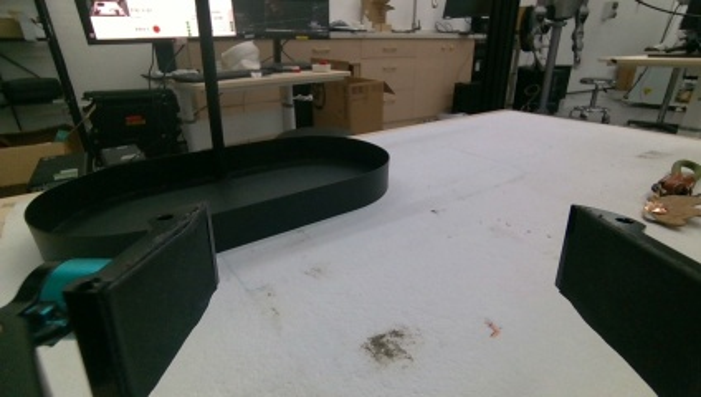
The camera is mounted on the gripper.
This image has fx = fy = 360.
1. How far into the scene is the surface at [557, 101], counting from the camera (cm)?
369.5
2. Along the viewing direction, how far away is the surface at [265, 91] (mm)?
2024
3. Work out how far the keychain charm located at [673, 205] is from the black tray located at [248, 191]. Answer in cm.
36.8
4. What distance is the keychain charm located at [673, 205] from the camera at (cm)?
28.8
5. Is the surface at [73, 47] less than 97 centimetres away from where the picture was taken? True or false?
False.
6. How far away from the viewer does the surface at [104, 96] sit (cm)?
231.5
